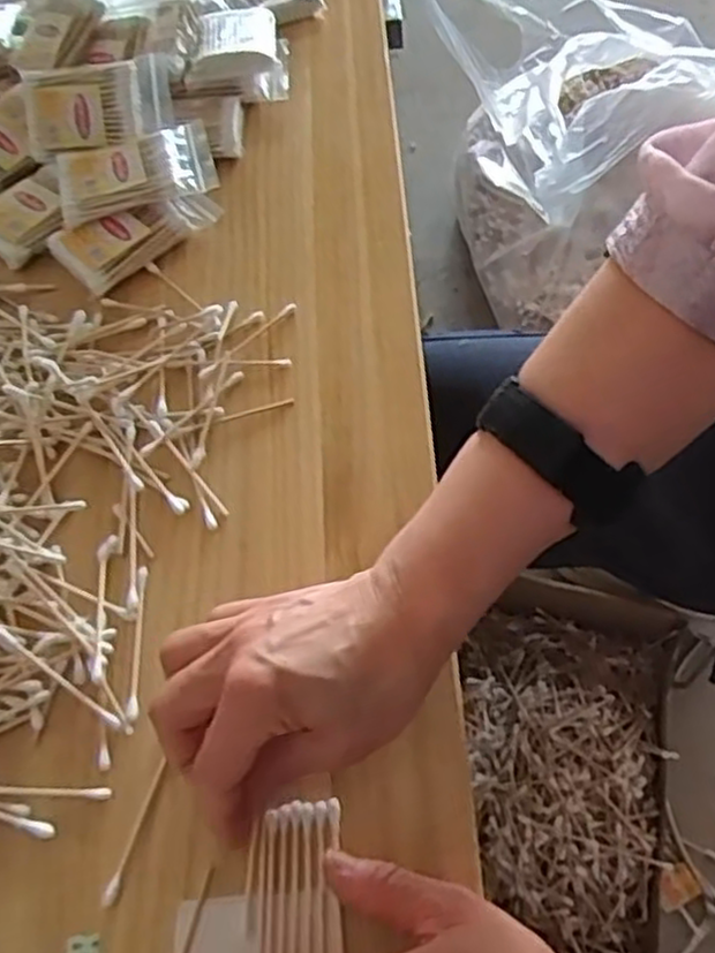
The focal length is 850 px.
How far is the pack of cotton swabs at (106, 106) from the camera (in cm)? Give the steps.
Edges: (26, 118), (171, 94)
True size: about 9.8 cm
Apparent size = sqrt((171 - 26)^2 + (118 - 94)^2) = 147 px
Distance = focal length * true size / apparent size = 850 * 9.8 / 147 = 56.7 cm
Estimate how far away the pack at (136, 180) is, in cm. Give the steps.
Edges: (58, 190), (211, 153)
True size: about 10.0 cm
Apparent size = sqrt((211 - 58)^2 + (190 - 153)^2) = 157 px
Distance = focal length * true size / apparent size = 850 * 10.0 / 157 = 54.1 cm
